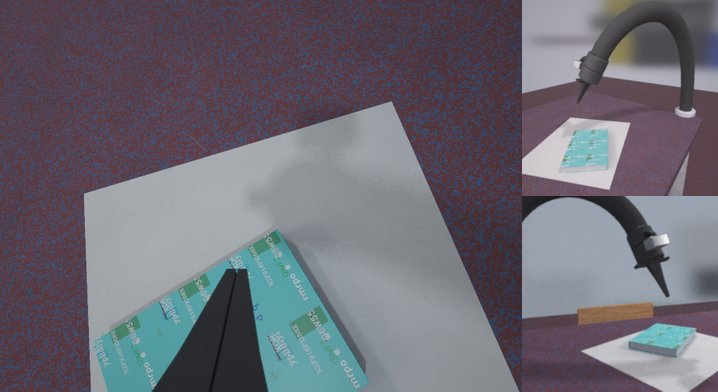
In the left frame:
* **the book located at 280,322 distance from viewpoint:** 20.6 centimeters
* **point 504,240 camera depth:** 21.1 centimeters
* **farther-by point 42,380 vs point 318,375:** 5.5 centimeters
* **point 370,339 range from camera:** 21.0 centimeters
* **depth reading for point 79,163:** 30.3 centimeters
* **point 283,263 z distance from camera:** 21.7 centimeters
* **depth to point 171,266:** 25.3 centimeters
